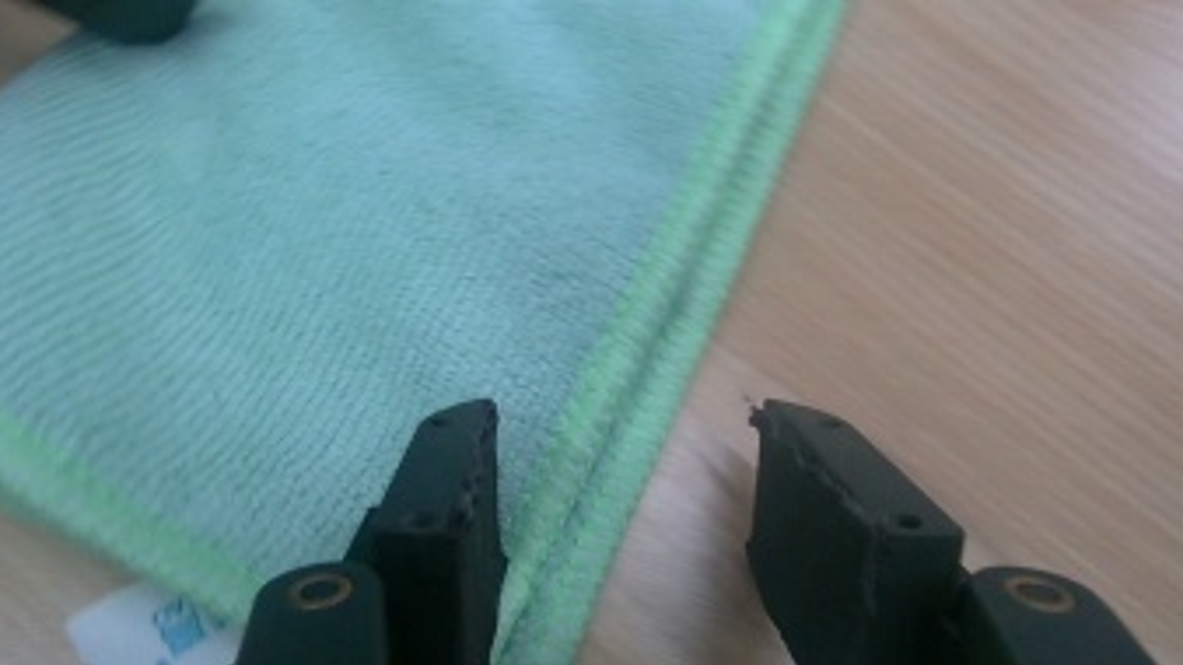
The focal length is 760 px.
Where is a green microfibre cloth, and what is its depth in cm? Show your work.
Location: (334, 218)
Opposite edges: (1, 93), (686, 376)
Span in pixels = √((686 − 1)² + (376 − 93)²) = 741 px
Real span ≈ 12.1 cm
Distance = focal length × real span ÷ span in pixels = 760 × 12.1 ÷ 741 = 12.4 cm
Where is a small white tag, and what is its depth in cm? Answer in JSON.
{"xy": [148, 638], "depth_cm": 9.7}
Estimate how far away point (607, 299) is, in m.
0.113
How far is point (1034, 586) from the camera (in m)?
0.066
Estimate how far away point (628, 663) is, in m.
0.108
